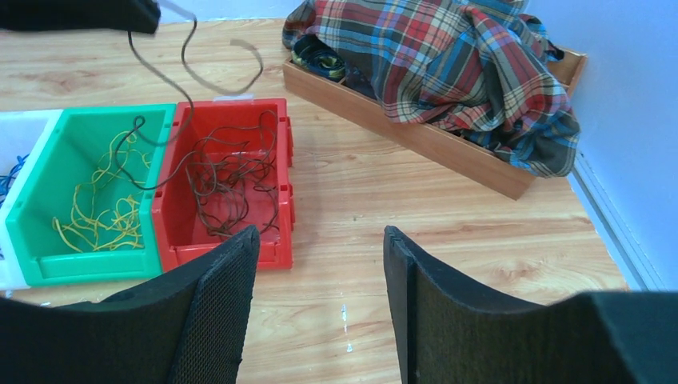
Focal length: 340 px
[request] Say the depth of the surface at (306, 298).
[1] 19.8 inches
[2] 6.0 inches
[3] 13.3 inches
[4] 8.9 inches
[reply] [3]
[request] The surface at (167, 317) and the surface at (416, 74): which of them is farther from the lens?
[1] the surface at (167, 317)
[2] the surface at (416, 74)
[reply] [2]
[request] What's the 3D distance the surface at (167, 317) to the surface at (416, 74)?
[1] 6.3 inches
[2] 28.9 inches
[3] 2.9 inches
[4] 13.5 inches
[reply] [4]
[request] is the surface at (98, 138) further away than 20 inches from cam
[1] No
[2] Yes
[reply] [1]
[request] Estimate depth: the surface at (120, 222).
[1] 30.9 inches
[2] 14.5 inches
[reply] [2]
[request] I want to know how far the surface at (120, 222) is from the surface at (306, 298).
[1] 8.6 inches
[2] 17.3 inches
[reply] [1]
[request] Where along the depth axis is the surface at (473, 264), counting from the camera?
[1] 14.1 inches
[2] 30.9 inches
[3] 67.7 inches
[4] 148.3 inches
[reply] [1]
